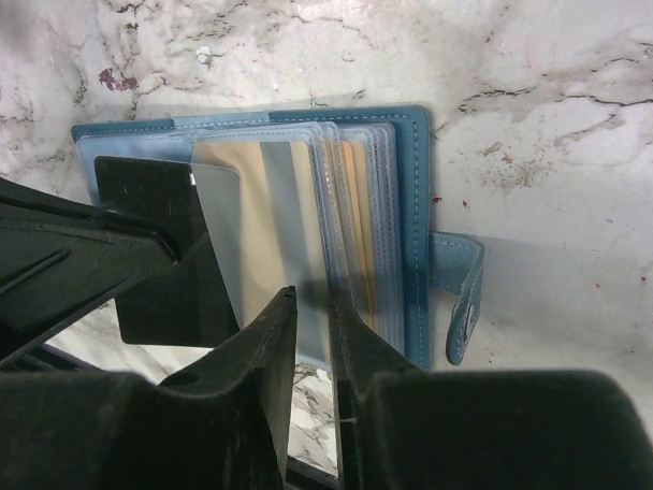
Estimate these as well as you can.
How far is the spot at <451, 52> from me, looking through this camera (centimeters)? The depth is 11.6 cm.
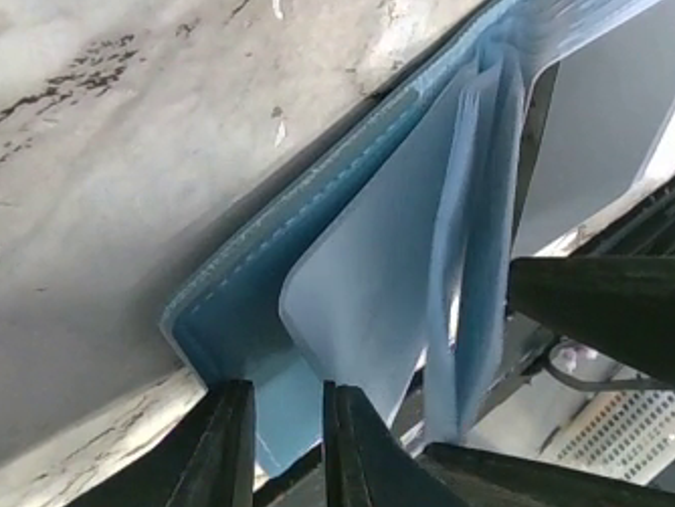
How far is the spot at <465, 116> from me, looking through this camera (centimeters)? The depth is 14.0 cm.
